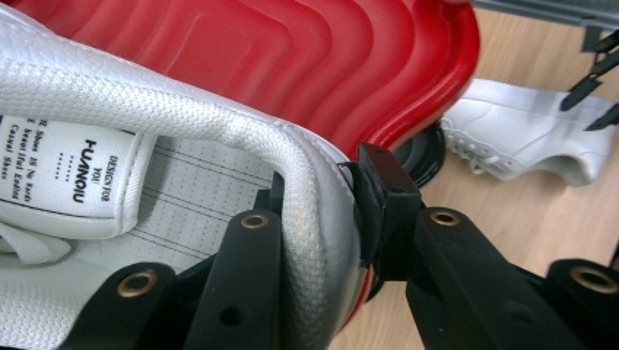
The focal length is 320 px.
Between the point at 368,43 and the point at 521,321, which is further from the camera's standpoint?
the point at 368,43

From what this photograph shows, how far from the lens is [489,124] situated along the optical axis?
1.316ft

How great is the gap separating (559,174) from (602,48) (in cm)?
17.6

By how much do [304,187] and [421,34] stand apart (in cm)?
18.2

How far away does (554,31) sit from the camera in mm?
491

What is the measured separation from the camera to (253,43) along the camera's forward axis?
0.728 ft

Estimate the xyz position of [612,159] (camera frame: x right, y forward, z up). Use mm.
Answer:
(416, 429, 20)

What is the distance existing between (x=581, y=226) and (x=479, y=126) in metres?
0.198

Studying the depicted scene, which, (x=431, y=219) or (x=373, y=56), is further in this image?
(x=373, y=56)

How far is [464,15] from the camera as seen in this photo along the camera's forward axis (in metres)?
0.205

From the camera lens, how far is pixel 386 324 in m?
0.462

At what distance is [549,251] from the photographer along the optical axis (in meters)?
0.424

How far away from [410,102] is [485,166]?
0.977ft

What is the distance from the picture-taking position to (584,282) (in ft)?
0.192

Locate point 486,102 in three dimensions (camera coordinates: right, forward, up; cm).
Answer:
(22.8, 40.0, 9.1)

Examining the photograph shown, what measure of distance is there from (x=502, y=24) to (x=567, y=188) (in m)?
0.283

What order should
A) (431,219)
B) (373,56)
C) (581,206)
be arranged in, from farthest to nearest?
(581,206)
(373,56)
(431,219)

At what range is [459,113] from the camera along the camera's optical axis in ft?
1.350

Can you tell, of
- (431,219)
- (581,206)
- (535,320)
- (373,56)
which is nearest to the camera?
(535,320)

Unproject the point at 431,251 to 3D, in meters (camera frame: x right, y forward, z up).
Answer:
(0.027, 0.068, -0.017)

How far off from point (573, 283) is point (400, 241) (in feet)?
0.116

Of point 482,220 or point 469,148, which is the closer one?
point 469,148

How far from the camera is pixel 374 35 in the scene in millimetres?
214
